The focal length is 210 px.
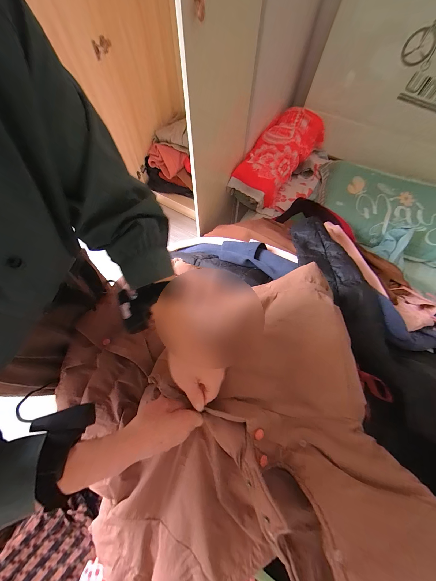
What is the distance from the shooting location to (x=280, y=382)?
1.197 feet

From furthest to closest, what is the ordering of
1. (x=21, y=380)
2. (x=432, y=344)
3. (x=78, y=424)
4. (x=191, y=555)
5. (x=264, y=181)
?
1. (x=264, y=181)
2. (x=432, y=344)
3. (x=21, y=380)
4. (x=191, y=555)
5. (x=78, y=424)

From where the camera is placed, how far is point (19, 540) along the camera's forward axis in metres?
0.515

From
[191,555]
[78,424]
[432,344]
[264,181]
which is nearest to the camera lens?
[78,424]

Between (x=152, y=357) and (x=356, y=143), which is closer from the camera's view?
(x=152, y=357)

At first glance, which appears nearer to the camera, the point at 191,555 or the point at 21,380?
the point at 191,555

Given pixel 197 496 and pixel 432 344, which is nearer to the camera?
pixel 197 496

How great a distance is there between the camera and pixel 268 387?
365 millimetres

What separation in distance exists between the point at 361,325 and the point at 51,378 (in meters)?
0.739

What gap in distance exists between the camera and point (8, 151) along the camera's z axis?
165 mm

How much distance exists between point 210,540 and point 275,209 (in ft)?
3.575

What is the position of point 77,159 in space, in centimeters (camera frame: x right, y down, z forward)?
(-13.5, -12.5, 20.7)

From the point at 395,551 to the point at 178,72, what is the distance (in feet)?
5.960

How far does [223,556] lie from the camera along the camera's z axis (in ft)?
1.074

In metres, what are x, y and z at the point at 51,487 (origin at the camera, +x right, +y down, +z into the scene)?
(-0.185, 0.219, 0.239)

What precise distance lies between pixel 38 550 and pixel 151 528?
410mm

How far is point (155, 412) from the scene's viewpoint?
1.022 ft

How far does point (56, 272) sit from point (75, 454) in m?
0.221

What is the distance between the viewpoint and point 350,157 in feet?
3.560

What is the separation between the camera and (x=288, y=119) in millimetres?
1016

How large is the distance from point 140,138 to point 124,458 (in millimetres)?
1563

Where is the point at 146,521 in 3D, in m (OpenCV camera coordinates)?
(-0.121, 0.390, 0.362)

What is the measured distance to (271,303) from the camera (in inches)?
17.53
